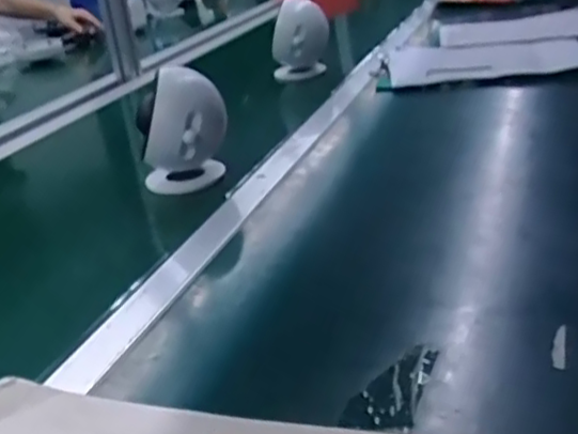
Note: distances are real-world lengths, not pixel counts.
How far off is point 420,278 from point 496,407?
163 mm

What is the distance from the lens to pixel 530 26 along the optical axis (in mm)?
1293

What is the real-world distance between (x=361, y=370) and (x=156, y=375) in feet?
0.46

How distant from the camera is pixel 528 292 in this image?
526 mm

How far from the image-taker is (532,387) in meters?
0.43

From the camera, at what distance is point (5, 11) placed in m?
1.77

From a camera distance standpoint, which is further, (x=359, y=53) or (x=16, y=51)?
(x=359, y=53)

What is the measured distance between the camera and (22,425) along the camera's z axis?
435 millimetres

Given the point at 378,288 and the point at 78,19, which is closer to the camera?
the point at 378,288

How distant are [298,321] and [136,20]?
54.33 inches

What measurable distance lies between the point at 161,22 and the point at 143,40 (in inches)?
8.15

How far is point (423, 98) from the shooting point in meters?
1.04

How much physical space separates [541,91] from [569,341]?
62.0 centimetres

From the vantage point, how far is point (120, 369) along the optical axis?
0.49 metres

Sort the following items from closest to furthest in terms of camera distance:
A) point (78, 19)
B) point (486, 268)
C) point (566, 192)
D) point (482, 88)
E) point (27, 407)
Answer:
point (27, 407), point (486, 268), point (566, 192), point (482, 88), point (78, 19)

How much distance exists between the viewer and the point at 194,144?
2.474 ft

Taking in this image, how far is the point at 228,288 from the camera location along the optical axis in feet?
1.91

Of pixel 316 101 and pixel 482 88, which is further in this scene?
pixel 316 101

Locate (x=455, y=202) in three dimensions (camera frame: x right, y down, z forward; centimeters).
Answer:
(16.0, -1.4, 66.6)

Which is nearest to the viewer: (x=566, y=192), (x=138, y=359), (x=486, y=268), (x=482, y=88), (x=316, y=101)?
(x=138, y=359)

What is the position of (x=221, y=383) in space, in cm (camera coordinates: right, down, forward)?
(-4.6, 11.3, 47.6)

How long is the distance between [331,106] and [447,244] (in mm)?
635

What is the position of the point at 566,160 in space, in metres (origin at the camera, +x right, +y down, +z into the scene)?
(0.297, -0.060, 0.739)
